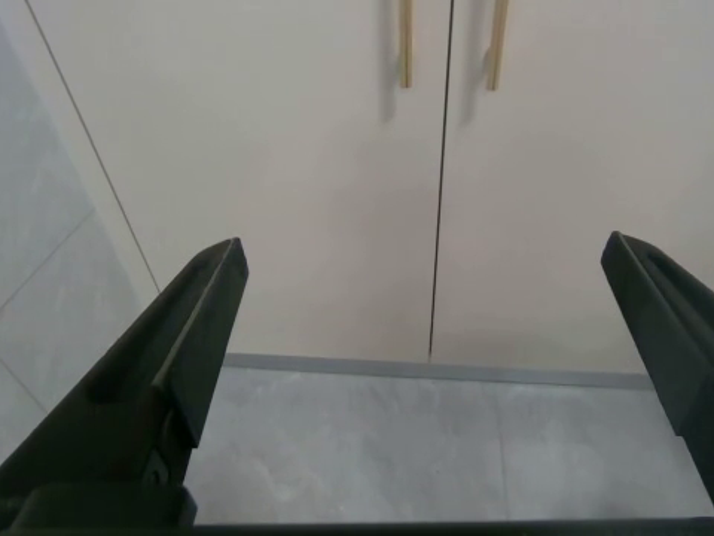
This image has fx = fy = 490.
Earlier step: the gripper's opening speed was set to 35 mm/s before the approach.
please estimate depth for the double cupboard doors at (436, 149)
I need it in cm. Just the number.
49.1

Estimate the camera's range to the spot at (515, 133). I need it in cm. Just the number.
46.7

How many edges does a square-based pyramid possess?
Eight edges

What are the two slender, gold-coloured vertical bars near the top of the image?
Door handles

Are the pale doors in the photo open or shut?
The pale doors are shut.

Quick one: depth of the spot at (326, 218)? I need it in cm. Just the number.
56.8

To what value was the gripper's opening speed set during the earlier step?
35 mm/s

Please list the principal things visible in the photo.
Cabinet doors, handles, tiled surfaces, gripper jaws

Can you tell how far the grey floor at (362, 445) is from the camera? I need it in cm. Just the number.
75.7

